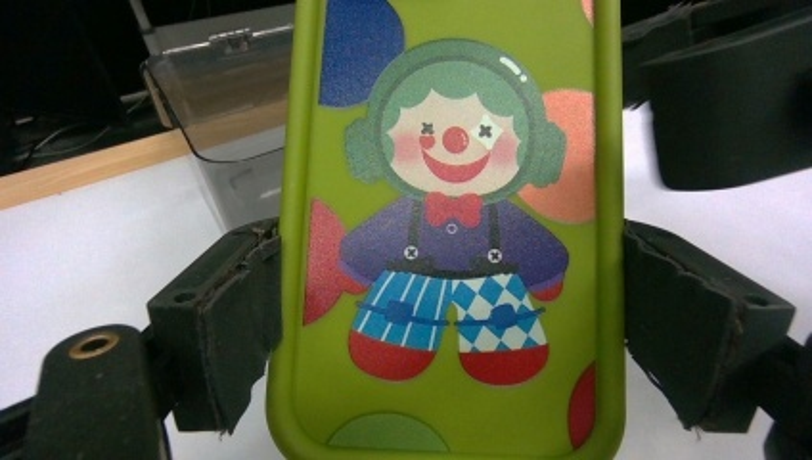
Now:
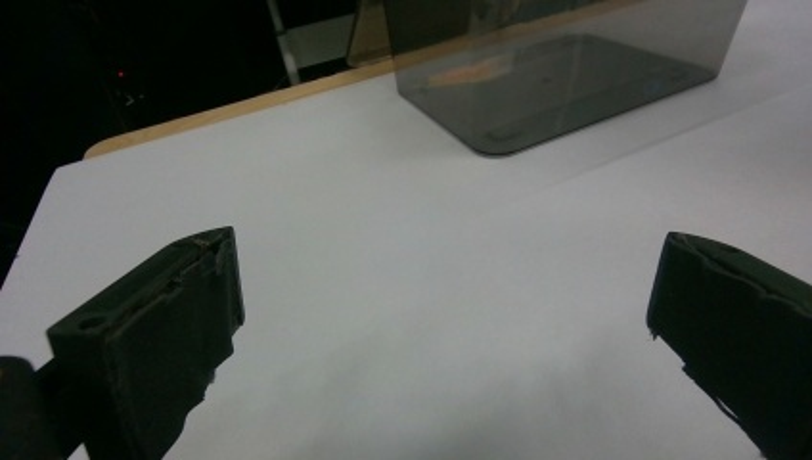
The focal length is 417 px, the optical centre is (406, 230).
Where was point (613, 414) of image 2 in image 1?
out of view
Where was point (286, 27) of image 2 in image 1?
[153, 25]
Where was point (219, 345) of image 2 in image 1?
on the gripper
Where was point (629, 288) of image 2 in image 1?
out of view
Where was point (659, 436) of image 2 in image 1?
out of view
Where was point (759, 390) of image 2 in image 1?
on the gripper
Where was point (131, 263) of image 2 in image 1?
out of view
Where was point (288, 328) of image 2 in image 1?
out of view
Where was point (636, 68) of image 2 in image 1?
hidden
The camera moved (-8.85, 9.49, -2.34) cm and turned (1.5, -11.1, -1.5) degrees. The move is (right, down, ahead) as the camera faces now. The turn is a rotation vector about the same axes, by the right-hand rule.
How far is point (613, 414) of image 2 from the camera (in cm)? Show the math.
Same point in image 1: out of view, so can't triangulate
Estimated depth: about 14.5 cm
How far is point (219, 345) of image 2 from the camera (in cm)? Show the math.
Same point in image 1: it moves with the camera, so can't triangulate
Estimated depth: about 7.6 cm
